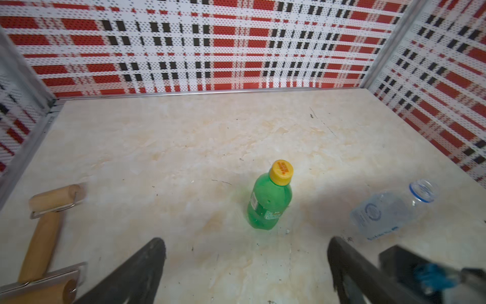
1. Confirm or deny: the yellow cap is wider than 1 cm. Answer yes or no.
yes
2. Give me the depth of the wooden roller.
about 26.0 cm
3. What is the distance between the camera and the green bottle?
about 24.8 cm
